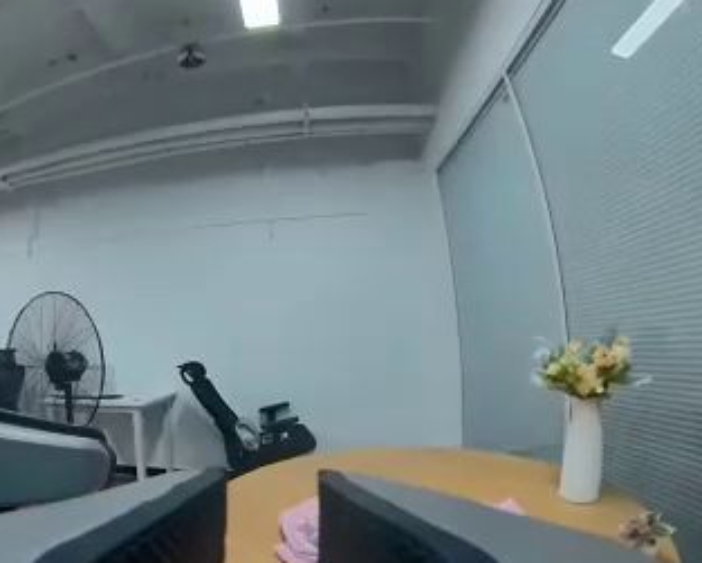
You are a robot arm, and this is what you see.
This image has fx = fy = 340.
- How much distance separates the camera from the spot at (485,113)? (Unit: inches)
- ~75.7 inches
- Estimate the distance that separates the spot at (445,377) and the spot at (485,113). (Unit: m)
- ~1.831 metres
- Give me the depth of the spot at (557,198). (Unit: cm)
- ~143.4 centimetres
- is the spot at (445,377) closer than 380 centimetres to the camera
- yes
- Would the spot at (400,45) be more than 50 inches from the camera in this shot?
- yes
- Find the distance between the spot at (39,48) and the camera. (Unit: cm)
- ~186.7 centimetres
